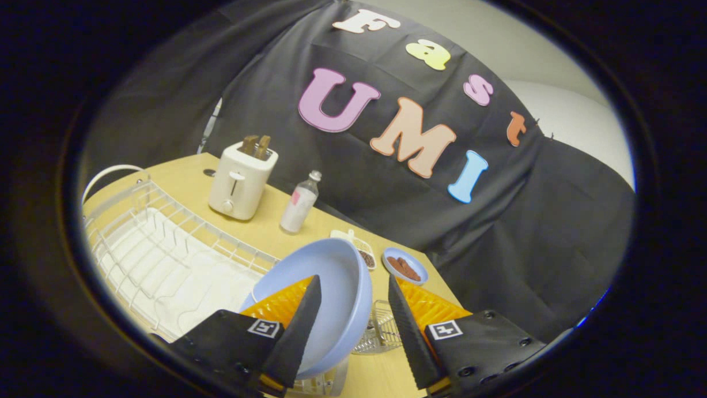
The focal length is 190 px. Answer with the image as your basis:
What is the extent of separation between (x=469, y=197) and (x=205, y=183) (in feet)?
3.86

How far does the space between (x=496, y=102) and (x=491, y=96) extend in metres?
0.06

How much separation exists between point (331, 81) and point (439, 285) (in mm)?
1054

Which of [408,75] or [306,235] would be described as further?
[408,75]

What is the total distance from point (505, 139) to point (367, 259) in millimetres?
1084

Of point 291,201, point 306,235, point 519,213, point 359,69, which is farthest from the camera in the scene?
point 519,213

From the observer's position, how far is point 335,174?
0.81m

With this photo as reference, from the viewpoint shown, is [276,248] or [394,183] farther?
[394,183]

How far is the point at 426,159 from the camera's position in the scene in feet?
2.66

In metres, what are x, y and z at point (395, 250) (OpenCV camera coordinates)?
(0.157, 0.220, 0.673)

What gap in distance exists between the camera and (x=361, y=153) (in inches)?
30.98

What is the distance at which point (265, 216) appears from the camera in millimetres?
502

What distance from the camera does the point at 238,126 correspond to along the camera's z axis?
0.69m

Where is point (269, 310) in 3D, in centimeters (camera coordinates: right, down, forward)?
(-5.0, 7.4, 8.3)

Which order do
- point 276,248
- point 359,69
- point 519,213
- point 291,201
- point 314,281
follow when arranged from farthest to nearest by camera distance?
point 519,213, point 359,69, point 291,201, point 276,248, point 314,281

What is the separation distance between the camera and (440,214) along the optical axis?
88.9 cm

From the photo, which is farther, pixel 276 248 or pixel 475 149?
pixel 475 149

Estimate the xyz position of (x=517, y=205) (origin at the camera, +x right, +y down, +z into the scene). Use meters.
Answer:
(1.012, 0.037, 0.837)

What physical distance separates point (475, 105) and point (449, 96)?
0.581ft

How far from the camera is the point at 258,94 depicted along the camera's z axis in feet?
2.08

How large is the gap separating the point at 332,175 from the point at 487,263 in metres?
1.02

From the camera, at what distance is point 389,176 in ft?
2.71

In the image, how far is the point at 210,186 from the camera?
46.4 cm
